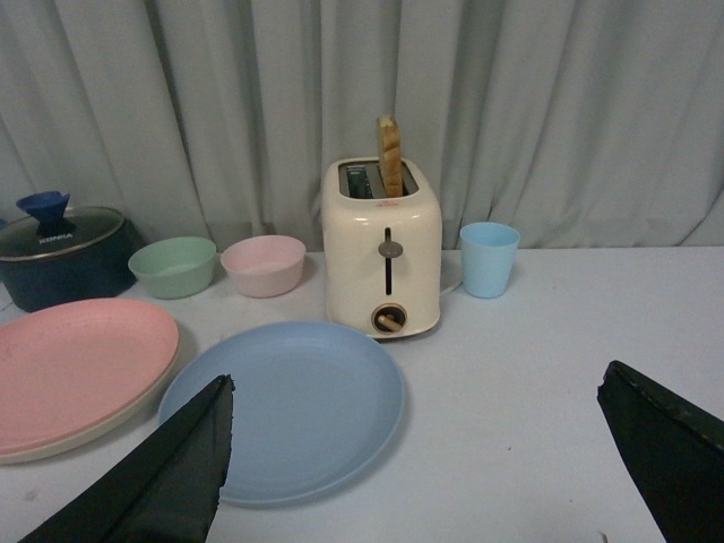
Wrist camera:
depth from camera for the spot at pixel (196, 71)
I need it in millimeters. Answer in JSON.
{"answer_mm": 576}
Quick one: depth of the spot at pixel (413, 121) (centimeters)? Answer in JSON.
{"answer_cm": 59.2}
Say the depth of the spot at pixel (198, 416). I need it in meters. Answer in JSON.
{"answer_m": 0.083}
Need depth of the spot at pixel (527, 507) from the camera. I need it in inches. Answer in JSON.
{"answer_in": 13.7}
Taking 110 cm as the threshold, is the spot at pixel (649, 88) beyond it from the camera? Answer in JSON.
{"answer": false}
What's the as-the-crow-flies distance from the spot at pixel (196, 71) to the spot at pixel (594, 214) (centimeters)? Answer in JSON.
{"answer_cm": 60.1}
